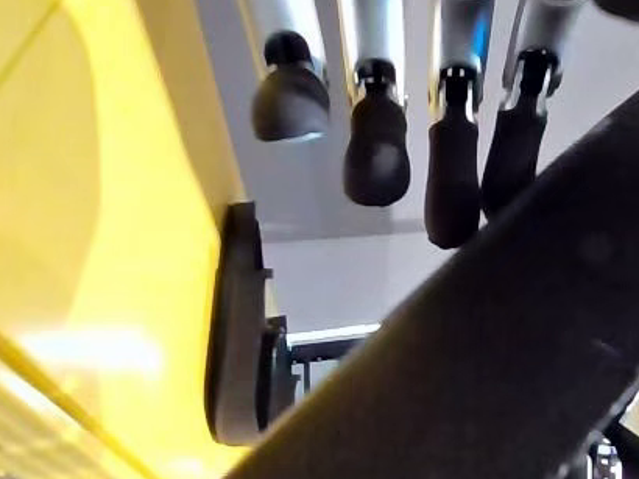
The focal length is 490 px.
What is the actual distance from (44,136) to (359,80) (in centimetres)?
16.9

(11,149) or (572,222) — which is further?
(11,149)

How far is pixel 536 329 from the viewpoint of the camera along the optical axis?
0.307 ft

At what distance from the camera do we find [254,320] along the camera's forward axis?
0.529 meters

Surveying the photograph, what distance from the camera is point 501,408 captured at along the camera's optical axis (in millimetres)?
89

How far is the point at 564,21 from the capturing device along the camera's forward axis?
4.93 inches

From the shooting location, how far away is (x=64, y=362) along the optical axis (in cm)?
25.4

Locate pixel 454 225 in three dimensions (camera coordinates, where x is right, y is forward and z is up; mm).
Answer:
(41, 143, 4)

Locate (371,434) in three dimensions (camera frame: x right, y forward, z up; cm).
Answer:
(1.0, 9.5, -3.8)

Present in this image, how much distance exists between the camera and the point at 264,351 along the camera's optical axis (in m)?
0.520

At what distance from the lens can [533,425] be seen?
0.084 meters

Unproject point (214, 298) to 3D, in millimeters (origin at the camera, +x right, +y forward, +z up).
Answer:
(-108, 542, -62)

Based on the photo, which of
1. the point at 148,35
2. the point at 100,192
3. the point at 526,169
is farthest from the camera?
the point at 148,35

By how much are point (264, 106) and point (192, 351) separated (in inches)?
14.28

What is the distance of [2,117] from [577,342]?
22.3 centimetres

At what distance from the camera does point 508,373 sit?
3.61 inches

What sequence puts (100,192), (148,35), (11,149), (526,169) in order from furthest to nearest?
1. (148,35)
2. (100,192)
3. (11,149)
4. (526,169)

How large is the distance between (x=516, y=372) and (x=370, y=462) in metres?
0.033

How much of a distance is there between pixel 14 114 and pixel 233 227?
1.281 ft

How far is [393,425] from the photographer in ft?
0.311

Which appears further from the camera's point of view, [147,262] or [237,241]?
[237,241]

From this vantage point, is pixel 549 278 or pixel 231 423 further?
pixel 231 423

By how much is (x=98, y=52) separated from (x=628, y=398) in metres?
0.311
